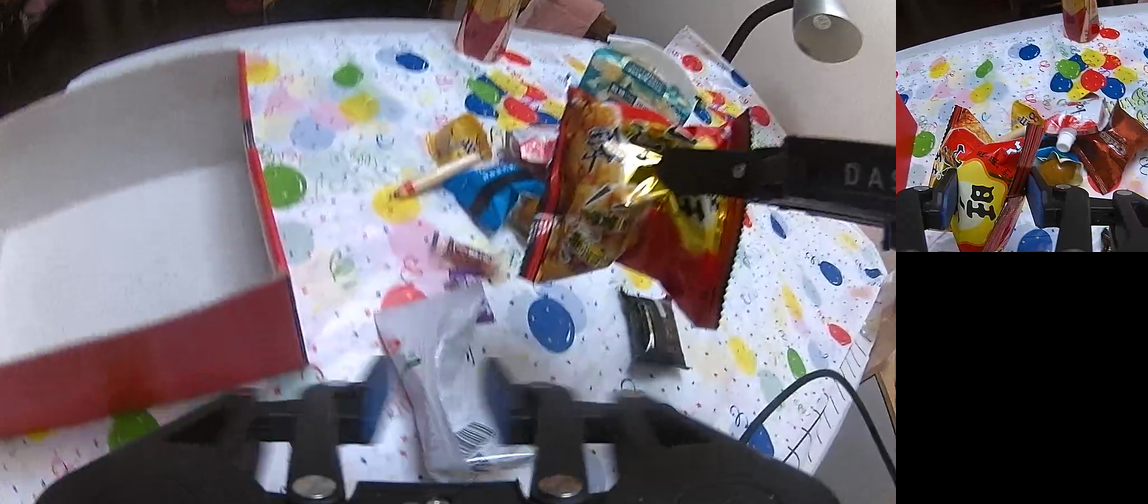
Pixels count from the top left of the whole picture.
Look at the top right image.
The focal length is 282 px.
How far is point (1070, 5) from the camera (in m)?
0.473
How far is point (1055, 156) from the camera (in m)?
0.302
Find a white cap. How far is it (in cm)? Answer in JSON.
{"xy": [1066, 139], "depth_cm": 29.3}
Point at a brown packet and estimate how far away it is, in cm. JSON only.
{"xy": [1115, 146], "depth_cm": 29.7}
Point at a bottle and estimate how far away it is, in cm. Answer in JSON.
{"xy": [1077, 0], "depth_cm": 45.7}
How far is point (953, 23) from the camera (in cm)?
242.6
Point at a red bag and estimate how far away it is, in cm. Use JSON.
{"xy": [984, 180], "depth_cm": 13.0}
